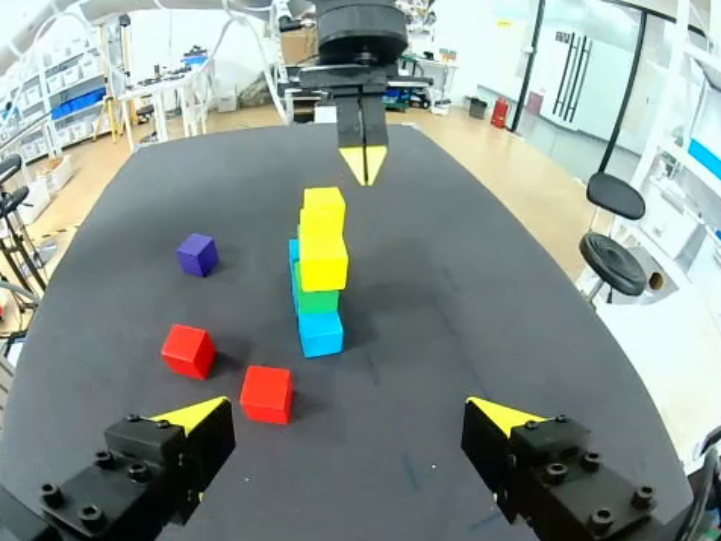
Input: Would you mind estimating how wide the blue cube near (321,331) is? No need to be exact. Say it as you would aloud.
Output: thirty-two millimetres
Input: how wide would u say the yellow cube near (324,262) is
No need to be exact. Say it as you would aloud.
Output: thirty millimetres
Input: Who's closer to the camera, the green cube near (314,302) or the purple cube near (196,255)?
Output: the green cube
Input: Which is nearest the camera out of the blue cube near (321,331) and the yellow cube near (324,262)?
Output: the yellow cube
